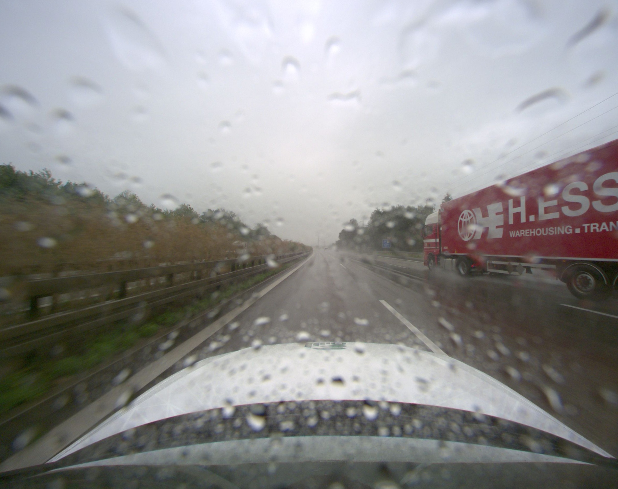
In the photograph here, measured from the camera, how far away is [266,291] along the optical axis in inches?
360

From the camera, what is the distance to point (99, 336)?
432 cm

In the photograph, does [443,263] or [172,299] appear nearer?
[172,299]

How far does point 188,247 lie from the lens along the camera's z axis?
8.04 meters

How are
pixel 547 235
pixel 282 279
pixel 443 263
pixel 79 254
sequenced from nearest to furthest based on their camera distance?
pixel 79 254 → pixel 547 235 → pixel 282 279 → pixel 443 263

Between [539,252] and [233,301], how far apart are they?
32.0 feet

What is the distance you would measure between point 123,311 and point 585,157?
1104cm

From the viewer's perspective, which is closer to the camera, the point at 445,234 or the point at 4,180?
the point at 445,234

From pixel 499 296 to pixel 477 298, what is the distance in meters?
0.82

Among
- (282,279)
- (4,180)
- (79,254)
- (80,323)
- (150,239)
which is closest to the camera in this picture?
(80,323)

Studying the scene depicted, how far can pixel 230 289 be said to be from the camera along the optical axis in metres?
7.80

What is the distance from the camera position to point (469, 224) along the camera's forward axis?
1165 cm

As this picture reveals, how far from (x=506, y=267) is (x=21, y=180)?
43.4 m

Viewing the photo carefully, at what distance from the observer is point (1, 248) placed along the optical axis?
3558 millimetres

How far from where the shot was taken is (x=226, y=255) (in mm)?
10592

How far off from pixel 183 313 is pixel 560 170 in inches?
422

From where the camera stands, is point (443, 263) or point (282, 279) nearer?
point (282, 279)

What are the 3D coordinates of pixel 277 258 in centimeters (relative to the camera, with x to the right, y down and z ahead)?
(-270, 119, 2233)

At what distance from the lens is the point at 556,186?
718cm

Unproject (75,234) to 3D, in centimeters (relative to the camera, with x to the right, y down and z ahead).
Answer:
(-382, -15, 435)

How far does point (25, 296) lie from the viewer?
2.96m

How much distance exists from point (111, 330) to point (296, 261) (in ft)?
71.9

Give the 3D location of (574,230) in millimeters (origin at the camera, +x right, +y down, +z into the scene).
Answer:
(7382, -385, 6613)
